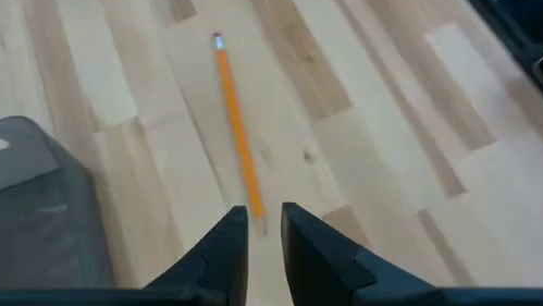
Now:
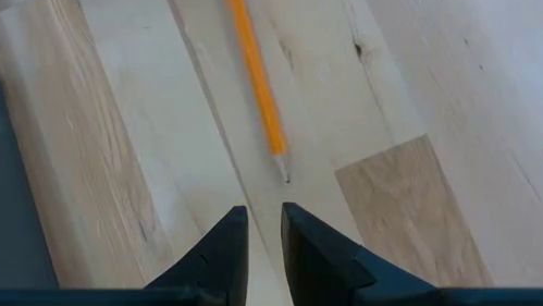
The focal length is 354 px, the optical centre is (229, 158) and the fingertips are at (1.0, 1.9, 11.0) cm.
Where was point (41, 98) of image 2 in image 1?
[117, 187]
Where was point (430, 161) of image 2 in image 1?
[352, 220]
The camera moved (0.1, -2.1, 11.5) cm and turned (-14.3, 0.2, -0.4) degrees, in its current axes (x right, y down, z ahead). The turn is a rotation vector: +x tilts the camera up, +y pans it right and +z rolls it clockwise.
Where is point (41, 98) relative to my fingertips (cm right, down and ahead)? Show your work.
In image 1: (117, 187)
Lens distortion: small
Corrected for the turn = (117, 187) rotated by (14.3, -0.2, 0.4) degrees = (114, 97)
Disparity in x = 114 - 41 = 73 px
Pixels from centre = 114 - 229 = -115 px
Depth = (focal length * move right - pixels from centre * move ahead) / disparity = (354 * 0.1 - (-115) * 11.5) / 73 = (35.4 - (-1322.5)) / 73 = 1357.9 / 73 = 18.6 cm
Right of the camera = (x - centre x) * depth / focal length = (41 - 229) * 18.6 / 354 = -9.9 cm
Down from the camera = (y - centre y) * depth / focal length = (98 - 158) * 18.6 / 354 = -3.2 cm
Offset = (right, down, depth) - fingertips = (-9.9, -3.2, 18.6) - (1.0, 1.9, 11.0) = (-10.9, -5.1, 7.6) cm
Between the fingers? no
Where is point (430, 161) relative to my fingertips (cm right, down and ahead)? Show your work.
In image 1: (352, 220)
Lens distortion: small
Corrected for the turn = (352, 220) rotated by (14.3, -0.2, 0.4) degrees = (349, 132)
Disparity in x = 349 - 430 = -81 px
Pixels from centre = 349 - 229 = 120 px
Depth = (focal length * move right - pixels from centre * move ahead) / disparity = (354 * 0.1 - 120 * 11.5) / (-81) = (35.4 - 1380) / (-81) = -1344.6 / (-81) = 16.6 cm
Right of the camera = (x - centre x) * depth / focal length = (430 - 229) * 16.6 / 354 = 9.4 cm
Down from the camera = (y - centre y) * depth / focal length = (161 - 158) * 16.6 / 354 = 0.1 cm
Offset = (right, down, depth) - fingertips = (9.4, 0.1, 16.6) - (1.0, 1.9, 11.0) = (8.4, -1.8, 5.6) cm
Between the fingers? no
